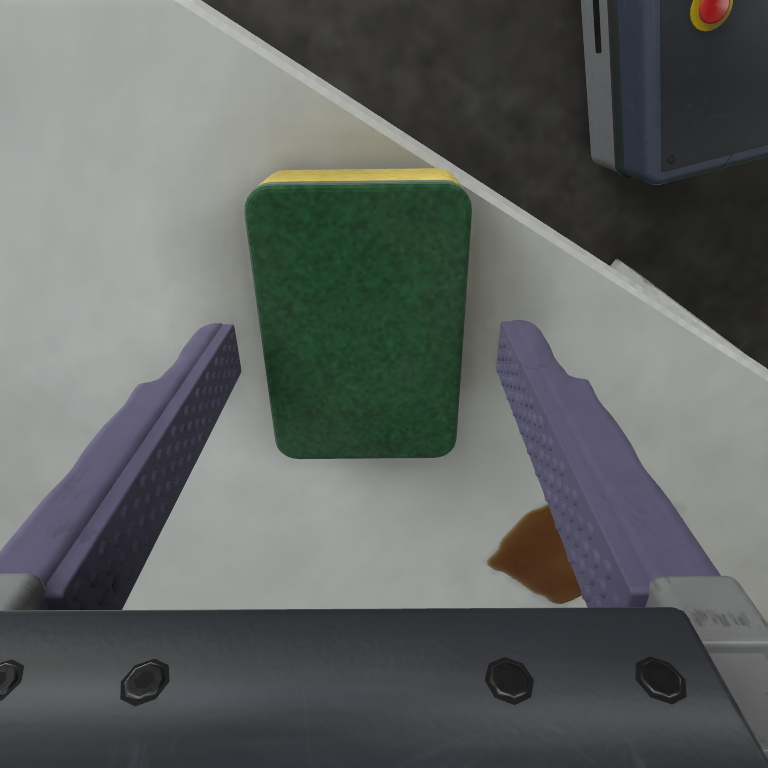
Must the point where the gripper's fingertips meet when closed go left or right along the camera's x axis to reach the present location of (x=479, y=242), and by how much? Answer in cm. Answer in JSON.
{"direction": "right", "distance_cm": 3.8}

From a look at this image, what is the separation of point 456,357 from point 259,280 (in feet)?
0.217

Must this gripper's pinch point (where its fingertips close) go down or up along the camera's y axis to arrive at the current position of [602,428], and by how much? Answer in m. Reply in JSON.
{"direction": "down", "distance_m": 0.021}

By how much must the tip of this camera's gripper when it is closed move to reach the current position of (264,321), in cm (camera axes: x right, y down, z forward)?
(-3.2, -0.8, -0.1)

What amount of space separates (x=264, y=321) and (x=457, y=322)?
0.060 m

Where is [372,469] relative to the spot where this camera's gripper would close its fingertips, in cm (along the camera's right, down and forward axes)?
(0.0, 4.9, 6.8)

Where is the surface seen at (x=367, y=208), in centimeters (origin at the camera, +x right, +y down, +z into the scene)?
(-0.5, -4.9, 15.0)

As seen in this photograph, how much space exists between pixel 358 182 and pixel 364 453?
0.301ft

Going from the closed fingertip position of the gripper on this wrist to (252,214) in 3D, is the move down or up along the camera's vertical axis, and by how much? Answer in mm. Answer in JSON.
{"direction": "up", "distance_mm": 36}

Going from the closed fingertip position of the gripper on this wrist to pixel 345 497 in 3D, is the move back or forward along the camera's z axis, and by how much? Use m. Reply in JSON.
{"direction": "forward", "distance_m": 0.076}

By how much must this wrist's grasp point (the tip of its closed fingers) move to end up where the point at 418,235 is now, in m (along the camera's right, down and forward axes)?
(0.015, -0.031, -0.014)

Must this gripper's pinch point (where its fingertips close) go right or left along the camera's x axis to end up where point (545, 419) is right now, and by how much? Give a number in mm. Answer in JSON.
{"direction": "right", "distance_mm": 40}

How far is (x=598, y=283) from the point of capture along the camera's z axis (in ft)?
0.637

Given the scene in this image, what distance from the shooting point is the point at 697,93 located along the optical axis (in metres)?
0.674

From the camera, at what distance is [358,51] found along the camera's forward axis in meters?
0.873

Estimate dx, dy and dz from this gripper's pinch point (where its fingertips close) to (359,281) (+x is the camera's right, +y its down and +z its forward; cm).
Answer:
(-0.2, -1.9, -0.7)

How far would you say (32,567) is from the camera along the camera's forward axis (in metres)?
0.080

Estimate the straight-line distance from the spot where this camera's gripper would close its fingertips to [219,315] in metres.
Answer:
0.067

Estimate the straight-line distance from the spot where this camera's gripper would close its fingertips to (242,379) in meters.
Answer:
0.070

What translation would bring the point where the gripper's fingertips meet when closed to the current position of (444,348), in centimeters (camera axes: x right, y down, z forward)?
(2.4, 0.0, 0.4)
